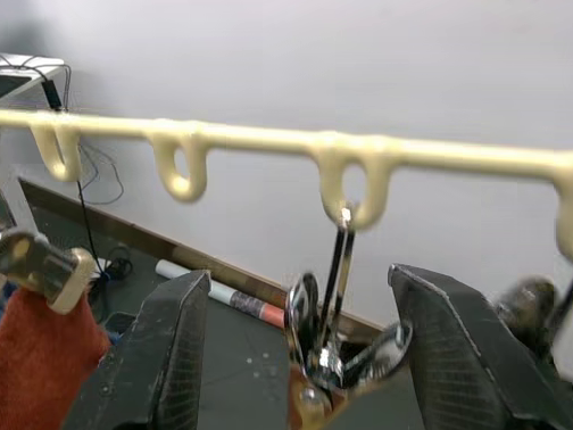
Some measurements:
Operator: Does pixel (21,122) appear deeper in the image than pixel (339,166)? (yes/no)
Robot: Yes.
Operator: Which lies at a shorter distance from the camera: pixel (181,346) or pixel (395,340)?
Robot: pixel (181,346)
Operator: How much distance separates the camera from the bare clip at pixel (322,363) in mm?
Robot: 100
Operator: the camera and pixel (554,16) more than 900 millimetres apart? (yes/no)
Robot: No.
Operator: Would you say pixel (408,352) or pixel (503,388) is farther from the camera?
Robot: pixel (408,352)
